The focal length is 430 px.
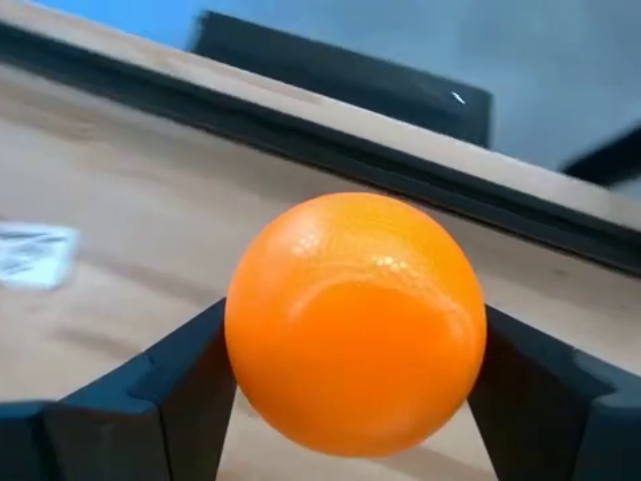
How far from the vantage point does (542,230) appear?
0.236 m

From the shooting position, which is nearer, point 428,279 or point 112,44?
point 428,279

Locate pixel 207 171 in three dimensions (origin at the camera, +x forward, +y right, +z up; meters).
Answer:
(0.251, -0.066, 0.040)

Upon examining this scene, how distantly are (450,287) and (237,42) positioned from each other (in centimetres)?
23.3

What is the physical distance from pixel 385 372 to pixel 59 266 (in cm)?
23.4

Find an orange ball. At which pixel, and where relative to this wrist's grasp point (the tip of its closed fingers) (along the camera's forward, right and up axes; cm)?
(353, 322), offset (-3.7, -0.2, 0.6)

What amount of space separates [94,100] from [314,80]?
0.134m

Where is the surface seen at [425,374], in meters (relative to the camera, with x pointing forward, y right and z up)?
(0.074, 0.018, -0.023)

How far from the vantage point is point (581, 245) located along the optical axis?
23.5 centimetres

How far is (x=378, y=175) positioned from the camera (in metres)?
0.245

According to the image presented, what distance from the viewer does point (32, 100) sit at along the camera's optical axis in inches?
10.16

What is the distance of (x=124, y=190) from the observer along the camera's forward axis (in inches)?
9.83

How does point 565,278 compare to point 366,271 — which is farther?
point 565,278

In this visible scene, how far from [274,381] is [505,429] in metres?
0.044

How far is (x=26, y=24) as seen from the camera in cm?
25.3

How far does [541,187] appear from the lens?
0.818 feet

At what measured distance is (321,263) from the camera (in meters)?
0.073
